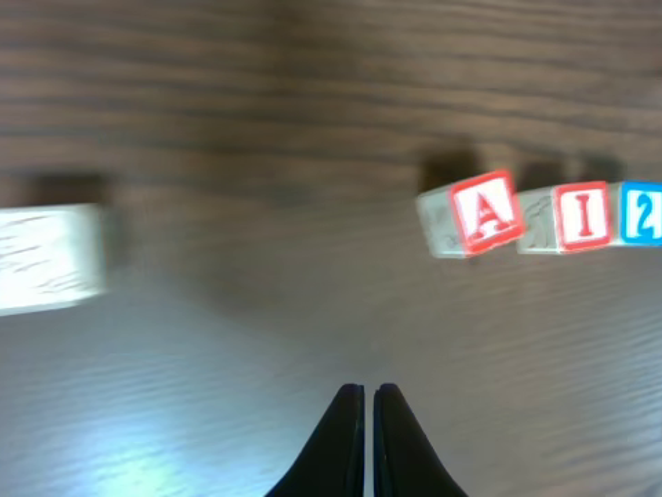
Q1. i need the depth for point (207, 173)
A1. About 7.3 in

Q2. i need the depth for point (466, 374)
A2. About 8.4 in

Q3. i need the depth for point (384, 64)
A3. About 8.0 in

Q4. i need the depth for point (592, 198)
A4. About 7.6 in

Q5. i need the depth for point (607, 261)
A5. About 9.1 in

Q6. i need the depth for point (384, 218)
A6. About 8.0 in

